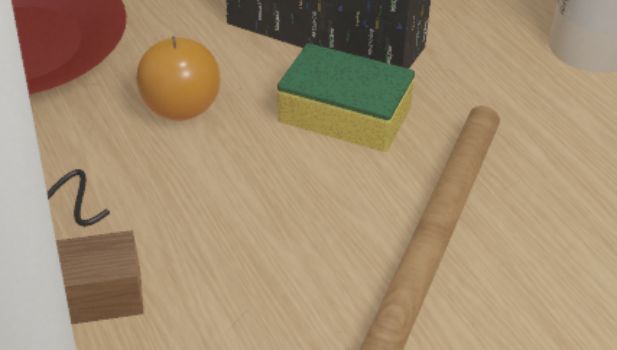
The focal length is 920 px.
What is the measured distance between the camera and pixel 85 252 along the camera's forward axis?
0.592m

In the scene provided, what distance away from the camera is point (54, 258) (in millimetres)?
275

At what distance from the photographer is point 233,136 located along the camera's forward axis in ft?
2.400

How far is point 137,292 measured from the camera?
58.9cm

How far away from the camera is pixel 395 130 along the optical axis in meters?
0.722

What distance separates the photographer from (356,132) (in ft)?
2.345

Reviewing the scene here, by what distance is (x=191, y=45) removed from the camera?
0.718 meters

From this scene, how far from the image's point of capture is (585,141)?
2.396 ft
